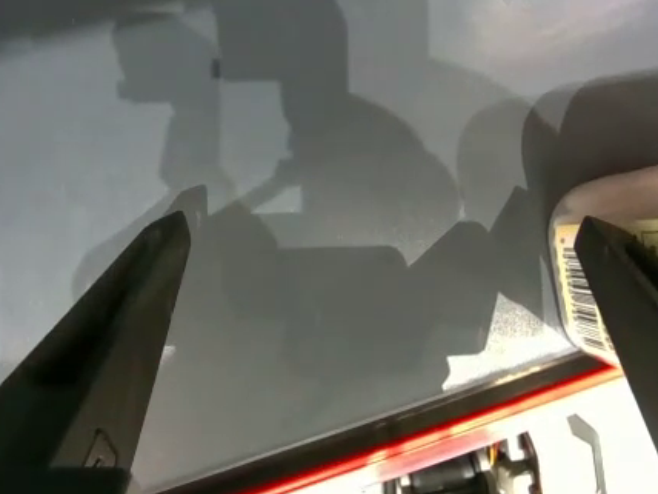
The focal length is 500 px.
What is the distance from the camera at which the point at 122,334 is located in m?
0.09

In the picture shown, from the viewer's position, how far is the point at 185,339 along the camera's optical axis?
0.15 m

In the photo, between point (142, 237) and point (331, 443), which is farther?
point (331, 443)

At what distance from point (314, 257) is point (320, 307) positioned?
15 millimetres

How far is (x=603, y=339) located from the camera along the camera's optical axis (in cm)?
13.8

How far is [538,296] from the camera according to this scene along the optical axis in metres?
0.16

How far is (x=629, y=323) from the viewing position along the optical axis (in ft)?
0.34

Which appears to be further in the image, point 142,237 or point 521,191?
point 521,191

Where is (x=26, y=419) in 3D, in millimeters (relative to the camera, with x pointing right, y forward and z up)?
(-44, 74, -25)

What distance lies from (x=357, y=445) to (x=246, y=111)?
10.8 centimetres

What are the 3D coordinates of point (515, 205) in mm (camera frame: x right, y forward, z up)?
(60, 162, 13)

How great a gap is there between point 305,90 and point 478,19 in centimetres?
6.1

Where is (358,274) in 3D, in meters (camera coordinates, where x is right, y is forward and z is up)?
(0.009, 0.157, -0.009)

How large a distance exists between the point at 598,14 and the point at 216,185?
136 mm

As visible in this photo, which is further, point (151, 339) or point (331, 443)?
point (331, 443)

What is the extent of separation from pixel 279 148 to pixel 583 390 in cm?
12.1

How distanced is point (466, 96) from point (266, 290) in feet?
0.29

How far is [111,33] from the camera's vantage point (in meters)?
0.15

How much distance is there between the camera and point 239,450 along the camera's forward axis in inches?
5.96

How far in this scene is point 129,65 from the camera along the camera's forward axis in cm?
15.4

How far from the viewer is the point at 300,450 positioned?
0.16 meters
